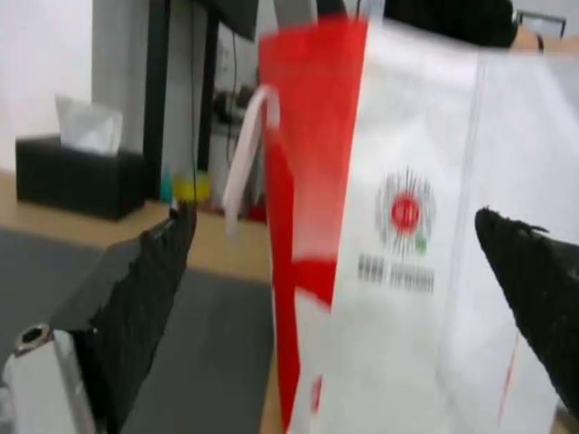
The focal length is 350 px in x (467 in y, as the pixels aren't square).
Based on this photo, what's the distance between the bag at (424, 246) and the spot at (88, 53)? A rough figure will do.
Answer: 84 cm
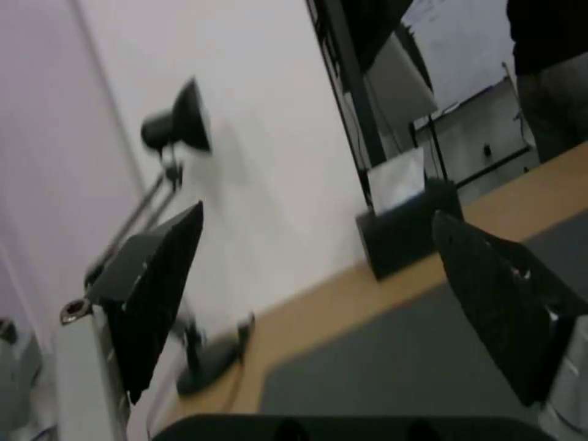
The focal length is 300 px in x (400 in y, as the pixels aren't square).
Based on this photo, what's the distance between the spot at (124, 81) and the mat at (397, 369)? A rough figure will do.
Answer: 80 cm
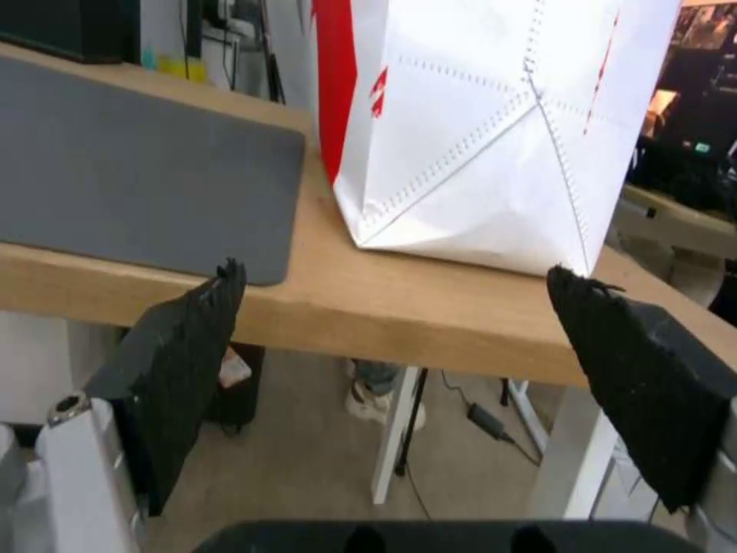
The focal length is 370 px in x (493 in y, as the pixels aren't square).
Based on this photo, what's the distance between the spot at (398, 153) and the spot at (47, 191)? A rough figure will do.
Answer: 21 cm
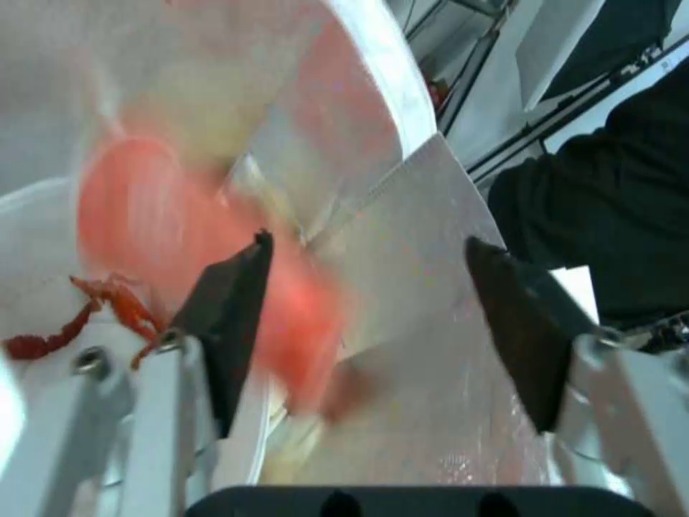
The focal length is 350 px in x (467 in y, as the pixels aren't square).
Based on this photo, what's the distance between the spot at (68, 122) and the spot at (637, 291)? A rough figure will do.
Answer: 78 cm
